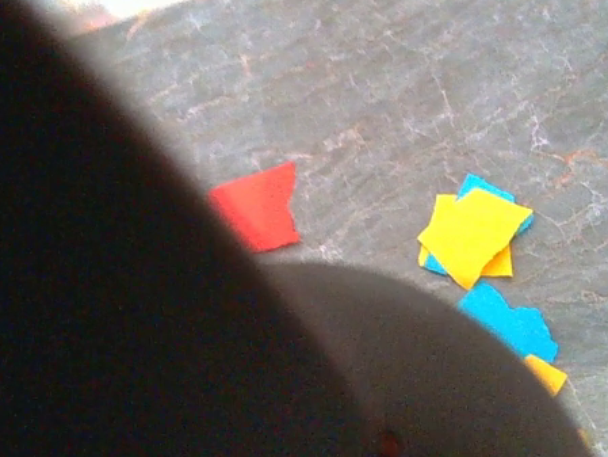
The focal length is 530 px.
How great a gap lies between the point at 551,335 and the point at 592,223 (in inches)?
2.60

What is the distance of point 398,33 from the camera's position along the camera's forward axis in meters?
0.392

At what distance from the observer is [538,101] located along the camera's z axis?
32.3 cm

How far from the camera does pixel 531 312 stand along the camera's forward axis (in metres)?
0.266

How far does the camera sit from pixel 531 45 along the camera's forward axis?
34.4 centimetres

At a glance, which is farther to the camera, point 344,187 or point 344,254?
point 344,187

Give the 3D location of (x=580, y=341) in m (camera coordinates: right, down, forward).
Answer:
(0.133, 0.054, 0.252)

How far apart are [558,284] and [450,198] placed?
7.6 centimetres

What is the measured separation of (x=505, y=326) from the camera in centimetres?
26.6

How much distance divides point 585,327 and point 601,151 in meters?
0.104

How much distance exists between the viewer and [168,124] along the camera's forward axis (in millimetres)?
433

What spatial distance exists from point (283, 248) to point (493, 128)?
151mm

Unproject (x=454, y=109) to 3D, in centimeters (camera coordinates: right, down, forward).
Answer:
(9.8, -7.8, 34.1)

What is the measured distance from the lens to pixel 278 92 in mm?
406

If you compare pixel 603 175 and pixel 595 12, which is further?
pixel 595 12

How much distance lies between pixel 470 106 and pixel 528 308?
0.139 metres

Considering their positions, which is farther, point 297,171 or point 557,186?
point 297,171

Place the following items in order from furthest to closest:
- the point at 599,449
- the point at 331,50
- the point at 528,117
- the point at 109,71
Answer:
the point at 109,71 → the point at 331,50 → the point at 528,117 → the point at 599,449

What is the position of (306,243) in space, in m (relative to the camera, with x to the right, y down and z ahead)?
(0.002, 0.009, 0.332)

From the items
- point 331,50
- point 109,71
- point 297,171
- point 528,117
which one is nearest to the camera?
point 528,117

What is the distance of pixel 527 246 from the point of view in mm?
283

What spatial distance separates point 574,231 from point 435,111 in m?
0.119

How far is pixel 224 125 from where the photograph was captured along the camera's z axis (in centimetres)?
40.9
